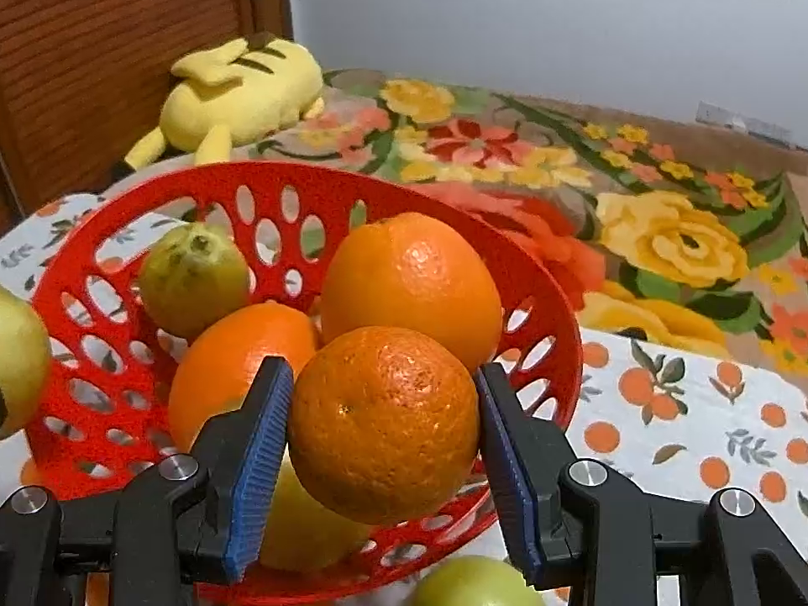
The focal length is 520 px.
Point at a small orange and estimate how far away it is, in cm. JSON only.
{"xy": [406, 269], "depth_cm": 20.4}
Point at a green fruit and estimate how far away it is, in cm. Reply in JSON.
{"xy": [196, 273], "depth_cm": 22.6}
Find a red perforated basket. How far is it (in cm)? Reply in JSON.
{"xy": [98, 429], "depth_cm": 20.0}
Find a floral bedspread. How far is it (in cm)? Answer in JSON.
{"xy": [677, 235], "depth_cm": 83.2}
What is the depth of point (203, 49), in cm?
108.3
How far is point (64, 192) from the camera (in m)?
0.831
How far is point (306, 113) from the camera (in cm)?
115.0
